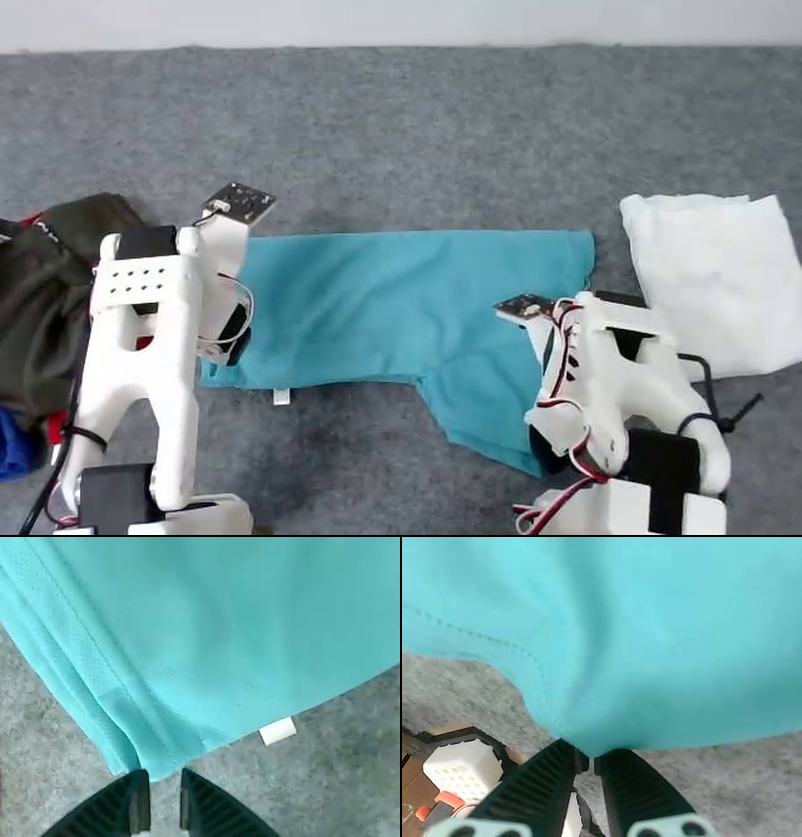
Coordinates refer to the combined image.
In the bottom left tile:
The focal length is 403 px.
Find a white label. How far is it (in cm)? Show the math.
Location: (278, 731)
Edges: (262, 737), (295, 724)
Size in the image = √((295 - 262)² + (737 - 724)²) = 35 px
Physical size ≈ 1.4 cm
Distance from the camera = focal length × physical size / size in the image = 403 × 1.4 / 35 = 16.1 cm
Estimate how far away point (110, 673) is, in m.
0.150
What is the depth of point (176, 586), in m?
0.142
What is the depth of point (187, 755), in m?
0.161
